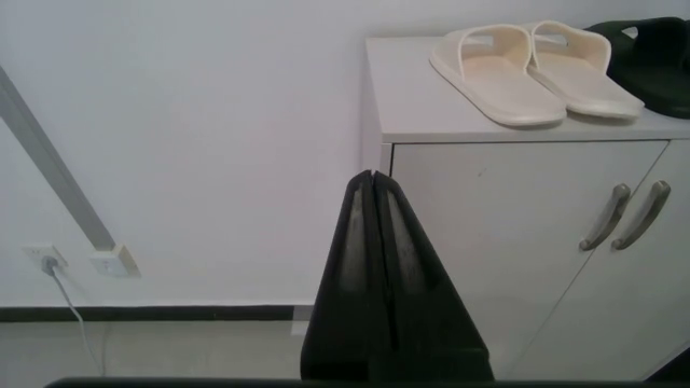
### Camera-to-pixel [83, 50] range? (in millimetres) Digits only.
482

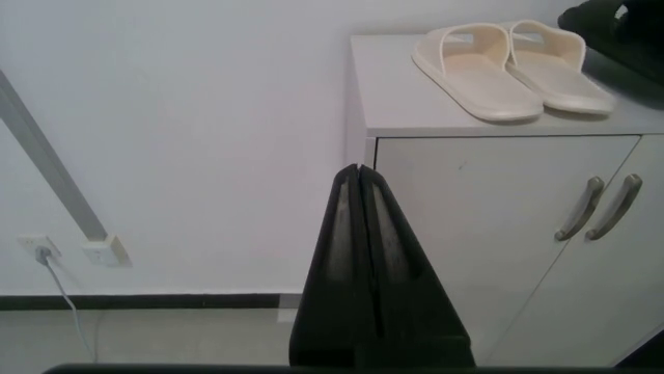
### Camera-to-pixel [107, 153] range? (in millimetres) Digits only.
589

